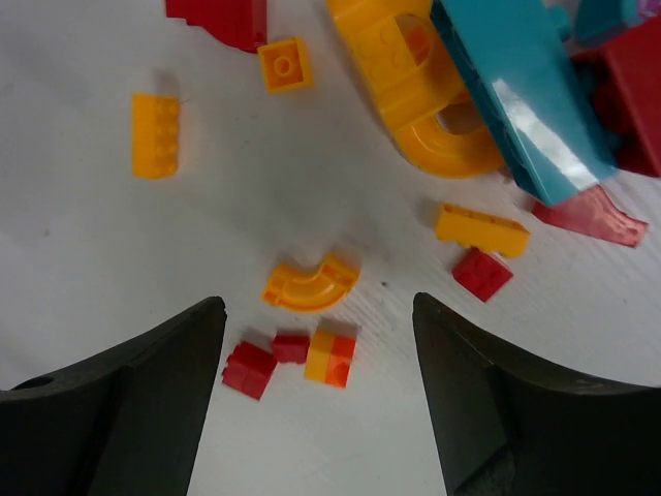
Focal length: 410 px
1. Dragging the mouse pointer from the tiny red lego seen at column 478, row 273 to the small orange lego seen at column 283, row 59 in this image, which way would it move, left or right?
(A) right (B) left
(B)
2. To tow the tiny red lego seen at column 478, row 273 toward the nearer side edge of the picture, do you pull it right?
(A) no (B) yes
(B)
